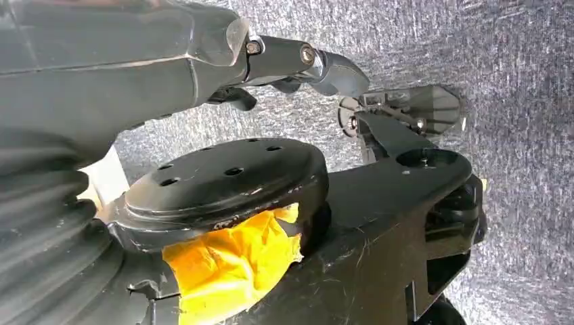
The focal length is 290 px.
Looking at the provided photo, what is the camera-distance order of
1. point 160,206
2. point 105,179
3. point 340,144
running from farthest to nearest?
point 105,179, point 340,144, point 160,206

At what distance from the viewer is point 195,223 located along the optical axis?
0.357 ft

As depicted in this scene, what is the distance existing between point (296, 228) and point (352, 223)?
1.59 inches

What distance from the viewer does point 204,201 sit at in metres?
0.115

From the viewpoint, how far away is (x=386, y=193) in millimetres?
180

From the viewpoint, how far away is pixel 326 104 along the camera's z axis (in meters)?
0.634

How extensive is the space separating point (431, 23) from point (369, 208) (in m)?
0.457

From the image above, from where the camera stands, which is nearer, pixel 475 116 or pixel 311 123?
pixel 475 116

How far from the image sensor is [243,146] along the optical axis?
0.168m

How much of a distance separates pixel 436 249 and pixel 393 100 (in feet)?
1.370

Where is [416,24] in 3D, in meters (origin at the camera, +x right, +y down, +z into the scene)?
(0.209, -0.246, 0.495)

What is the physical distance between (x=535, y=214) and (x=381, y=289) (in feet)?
1.758

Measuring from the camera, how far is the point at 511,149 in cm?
50.4

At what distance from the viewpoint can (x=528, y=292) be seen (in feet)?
1.936

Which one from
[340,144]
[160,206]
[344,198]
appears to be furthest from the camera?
[340,144]

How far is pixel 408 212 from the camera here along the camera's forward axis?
0.537 ft

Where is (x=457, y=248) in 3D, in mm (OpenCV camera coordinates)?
(107, 53, 191)

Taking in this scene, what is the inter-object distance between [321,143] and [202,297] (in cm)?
60.2

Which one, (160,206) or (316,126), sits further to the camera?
(316,126)

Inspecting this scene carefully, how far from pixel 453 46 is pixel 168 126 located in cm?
78.4

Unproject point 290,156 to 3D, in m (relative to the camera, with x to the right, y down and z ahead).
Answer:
(-0.002, -0.006, 0.144)

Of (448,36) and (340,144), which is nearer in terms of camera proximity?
(448,36)

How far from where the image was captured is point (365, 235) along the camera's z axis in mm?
147
